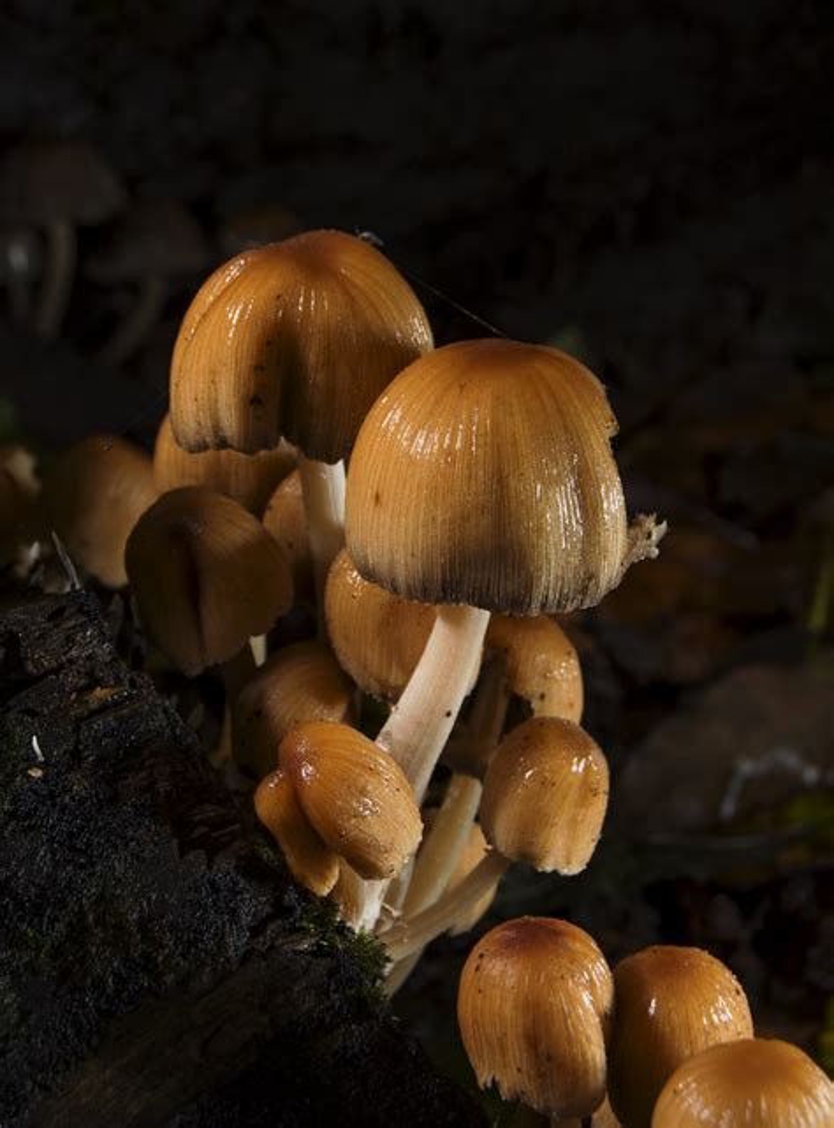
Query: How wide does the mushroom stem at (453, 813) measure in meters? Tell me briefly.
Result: Best guess: 0.003 m.
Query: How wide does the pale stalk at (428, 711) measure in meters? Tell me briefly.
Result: Best guess: 0.006 m.
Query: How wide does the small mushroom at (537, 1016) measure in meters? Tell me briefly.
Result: Best guess: 0.013 m.
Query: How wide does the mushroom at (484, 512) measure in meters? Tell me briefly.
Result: Best guess: 0.026 m.
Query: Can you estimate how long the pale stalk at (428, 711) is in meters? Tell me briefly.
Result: Maybe 0.031 m.
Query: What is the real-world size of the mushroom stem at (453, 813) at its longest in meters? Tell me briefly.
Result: That's around 0.036 m.
